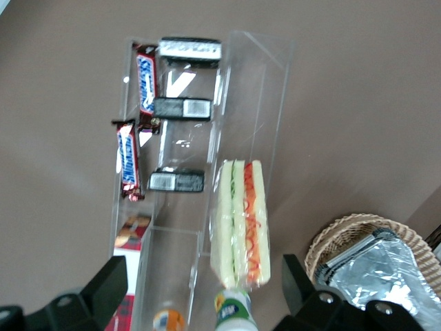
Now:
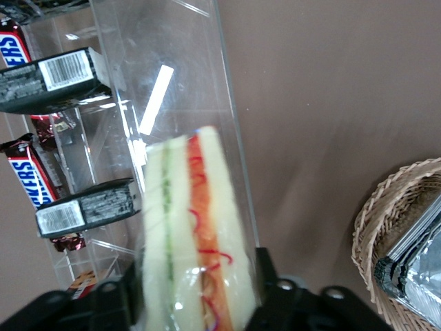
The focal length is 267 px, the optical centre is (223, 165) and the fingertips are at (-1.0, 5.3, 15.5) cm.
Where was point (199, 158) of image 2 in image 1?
[250, 176]
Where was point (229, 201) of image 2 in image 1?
[263, 200]
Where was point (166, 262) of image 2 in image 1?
[231, 220]
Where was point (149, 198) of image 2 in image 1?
[223, 188]
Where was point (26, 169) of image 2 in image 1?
[126, 141]
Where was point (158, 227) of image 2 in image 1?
[228, 204]
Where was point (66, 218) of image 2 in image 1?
[166, 182]
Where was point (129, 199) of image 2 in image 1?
[203, 184]
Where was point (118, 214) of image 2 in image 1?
[194, 190]
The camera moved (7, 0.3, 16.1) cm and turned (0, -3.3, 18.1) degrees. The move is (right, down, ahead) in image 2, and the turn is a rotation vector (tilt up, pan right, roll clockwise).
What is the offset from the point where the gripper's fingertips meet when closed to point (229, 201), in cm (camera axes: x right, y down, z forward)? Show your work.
Match in image 1: (263, 200)
Lens distortion: small
With the camera's turn undone = (263, 200) rotated by (0, 3.3, -18.1) degrees = (288, 184)
Disparity in x = 288 − 229 = 59 px
Pixels from centre = 288 − 223 = 65 px
Depth = (focal length × move right − pixels from centre × move ahead) / disparity = (267 × 7 − 65 × 16.1) / 59 = (1869 − 1046.5) / 59 = 822.5 / 59 = 13.9 cm
Right of the camera = (x − centre x) × depth / focal length = (229 − 223) × 13.9 / 267 = 0.3 cm
Down from the camera = (y − centre y) × depth / focal length = (201 − 165) × 13.9 / 267 = 1.9 cm
Offset = (right, down, depth) − fingertips = (0.3, 1.9, 13.9) − (-1.0, 5.3, 15.5) = (1.3, -3.4, -1.6) cm
Between the fingers? no
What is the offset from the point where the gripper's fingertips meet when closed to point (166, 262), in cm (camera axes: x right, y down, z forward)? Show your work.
Match in image 1: (231, 220)
Lens distortion: small
With the camera's turn undone = (231, 220) rotated by (0, 3.3, -18.1) degrees = (263, 213)
Disparity in x = 263 − 166 = 97 px
Pixels from centre = 263 − 223 = 40 px
Depth = (focal length × move right − pixels from centre × move ahead) / disparity = (267 × 7 − 40 × 16.1) / 97 = (1869 − 644) / 97 = 1225 / 97 = 12.6 cm
Right of the camera = (x − centre x) × depth / focal length = (166 − 223) × 12.6 / 267 = -2.7 cm
Down from the camera = (y − centre y) × depth / focal length = (262 − 165) × 12.6 / 267 = 4.6 cm
Offset = (right, down, depth) − fingertips = (-2.7, 4.6, 12.6) − (-1.0, 5.3, 15.5) = (-1.7, -0.7, -2.9) cm
Between the fingers? maybe
